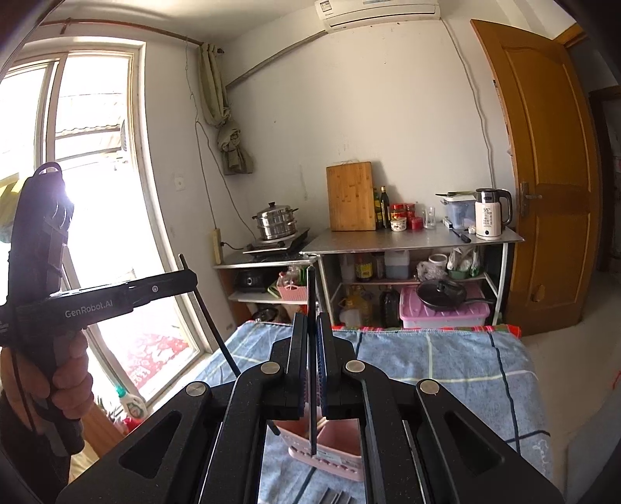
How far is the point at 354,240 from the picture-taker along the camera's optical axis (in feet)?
4.32

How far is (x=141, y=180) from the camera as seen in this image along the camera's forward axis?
1078 mm

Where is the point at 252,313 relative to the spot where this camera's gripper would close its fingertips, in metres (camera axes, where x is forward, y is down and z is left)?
(1.640, 0.373, 0.437)

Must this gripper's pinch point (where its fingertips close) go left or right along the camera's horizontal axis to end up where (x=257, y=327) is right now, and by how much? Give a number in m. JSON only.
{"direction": "left", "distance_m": 0.155}

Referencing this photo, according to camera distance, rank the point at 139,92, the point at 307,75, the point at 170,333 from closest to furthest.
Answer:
the point at 139,92
the point at 307,75
the point at 170,333

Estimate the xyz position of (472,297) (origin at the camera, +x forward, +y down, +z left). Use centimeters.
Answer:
(111.8, 20.9, -92.7)

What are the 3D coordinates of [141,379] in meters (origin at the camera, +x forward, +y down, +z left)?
(1.336, 0.921, 1.289)

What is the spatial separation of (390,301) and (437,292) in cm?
41.0

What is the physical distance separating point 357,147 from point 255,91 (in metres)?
0.91

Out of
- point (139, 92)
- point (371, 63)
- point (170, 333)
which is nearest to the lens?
point (139, 92)

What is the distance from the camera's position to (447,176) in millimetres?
1239

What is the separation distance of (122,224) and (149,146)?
1120 mm

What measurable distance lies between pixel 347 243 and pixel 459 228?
0.65 m

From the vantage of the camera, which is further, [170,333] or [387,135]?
[170,333]

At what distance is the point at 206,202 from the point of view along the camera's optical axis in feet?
4.72

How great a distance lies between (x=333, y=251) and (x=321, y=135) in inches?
32.77

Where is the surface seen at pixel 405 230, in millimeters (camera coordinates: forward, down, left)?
(1328, -178, -570)

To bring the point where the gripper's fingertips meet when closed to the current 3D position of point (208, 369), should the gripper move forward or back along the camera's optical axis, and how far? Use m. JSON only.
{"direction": "forward", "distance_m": 0.397}

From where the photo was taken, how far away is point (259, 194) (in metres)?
1.75

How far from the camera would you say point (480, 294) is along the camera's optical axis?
113.8cm

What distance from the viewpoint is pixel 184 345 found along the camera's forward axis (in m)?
1.75

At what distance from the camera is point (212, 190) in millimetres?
1487

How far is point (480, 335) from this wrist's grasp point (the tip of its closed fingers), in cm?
50.7

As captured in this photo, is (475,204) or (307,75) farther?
(307,75)

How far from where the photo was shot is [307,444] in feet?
0.77

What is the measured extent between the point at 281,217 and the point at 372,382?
4.603ft
